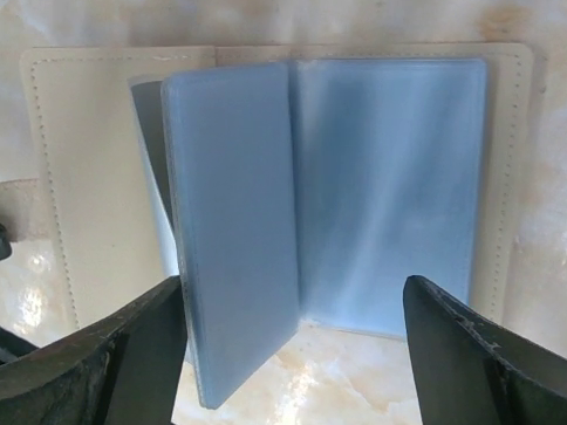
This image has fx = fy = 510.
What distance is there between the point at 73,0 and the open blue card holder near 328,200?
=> 12.4 cm
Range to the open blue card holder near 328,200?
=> 17.2 cm
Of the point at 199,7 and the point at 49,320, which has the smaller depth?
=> the point at 199,7
